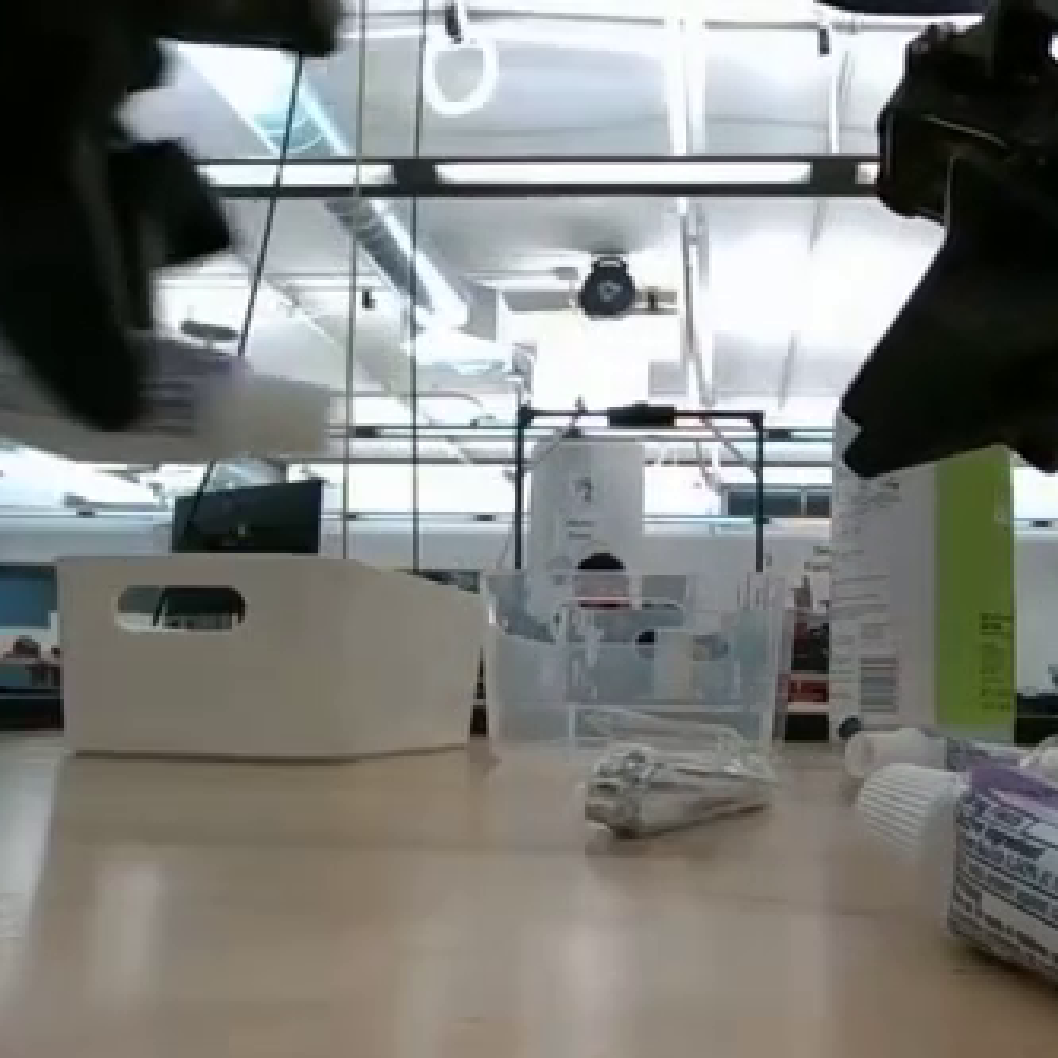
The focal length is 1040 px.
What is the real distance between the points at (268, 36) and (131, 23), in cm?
3.2
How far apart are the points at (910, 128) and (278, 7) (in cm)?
19.3
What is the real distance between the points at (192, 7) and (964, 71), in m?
0.216
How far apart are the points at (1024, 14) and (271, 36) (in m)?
0.188
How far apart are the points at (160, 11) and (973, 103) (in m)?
0.231
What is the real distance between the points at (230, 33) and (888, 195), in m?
0.217
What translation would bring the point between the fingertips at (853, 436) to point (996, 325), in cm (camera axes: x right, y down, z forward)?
3.5, -2.7, -2.7
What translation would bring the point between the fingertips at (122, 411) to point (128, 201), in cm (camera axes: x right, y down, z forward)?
-0.7, -5.2, 1.6
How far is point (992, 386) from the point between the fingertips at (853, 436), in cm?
5.7
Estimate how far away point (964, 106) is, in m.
0.326
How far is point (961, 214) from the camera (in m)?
0.295
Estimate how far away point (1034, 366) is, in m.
0.342
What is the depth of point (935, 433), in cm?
32.7
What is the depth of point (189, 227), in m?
0.321
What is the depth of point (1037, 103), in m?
0.318
